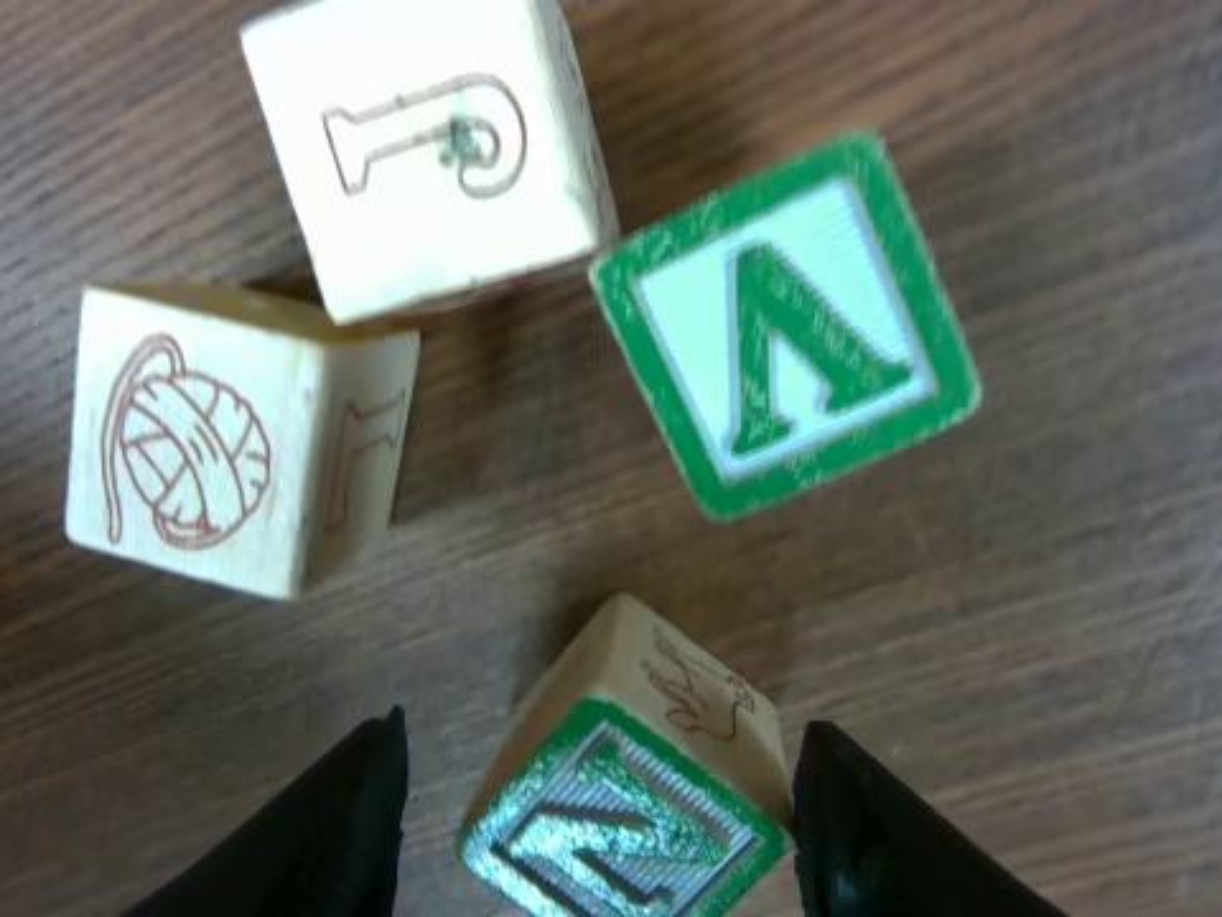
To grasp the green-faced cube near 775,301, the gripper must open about 2.9 centimetres.
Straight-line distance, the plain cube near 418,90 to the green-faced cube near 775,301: 4.0 centimetres.
